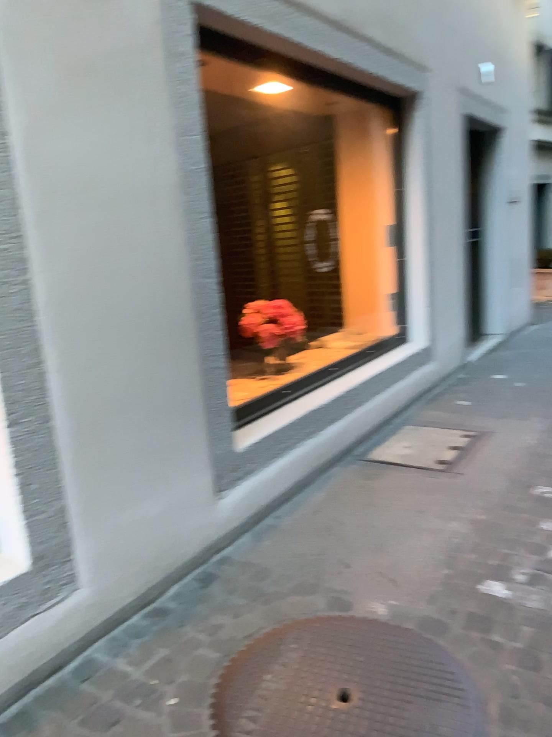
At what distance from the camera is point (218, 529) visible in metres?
2.43

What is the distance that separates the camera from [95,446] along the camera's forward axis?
74.9 inches

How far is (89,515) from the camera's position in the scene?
1891mm

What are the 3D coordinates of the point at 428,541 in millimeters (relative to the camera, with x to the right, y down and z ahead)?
(602, 708, 2408)

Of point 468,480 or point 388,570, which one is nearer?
point 388,570

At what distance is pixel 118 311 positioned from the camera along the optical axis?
195 centimetres

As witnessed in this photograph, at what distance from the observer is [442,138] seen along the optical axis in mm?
4395

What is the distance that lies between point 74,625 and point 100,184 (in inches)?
52.5

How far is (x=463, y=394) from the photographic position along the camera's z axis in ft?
14.6

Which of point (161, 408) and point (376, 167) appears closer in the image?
point (161, 408)

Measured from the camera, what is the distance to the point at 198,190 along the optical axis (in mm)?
2258

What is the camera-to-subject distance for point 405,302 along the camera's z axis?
4.43m

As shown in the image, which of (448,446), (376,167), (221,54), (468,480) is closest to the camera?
(221,54)

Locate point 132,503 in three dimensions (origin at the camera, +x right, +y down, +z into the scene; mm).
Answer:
(-474, 476, 2041)

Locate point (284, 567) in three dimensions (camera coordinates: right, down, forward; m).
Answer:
(0.04, 0.77, 2.30)

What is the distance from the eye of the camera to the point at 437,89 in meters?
4.24

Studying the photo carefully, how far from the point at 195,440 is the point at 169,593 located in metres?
0.54

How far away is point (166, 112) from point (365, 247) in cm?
259

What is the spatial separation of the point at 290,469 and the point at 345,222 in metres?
2.25

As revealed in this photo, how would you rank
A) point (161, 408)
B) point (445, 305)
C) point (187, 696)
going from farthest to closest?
1. point (445, 305)
2. point (161, 408)
3. point (187, 696)

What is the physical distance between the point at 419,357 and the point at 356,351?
71 cm

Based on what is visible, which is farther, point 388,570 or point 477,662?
point 388,570

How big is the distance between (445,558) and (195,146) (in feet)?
5.81
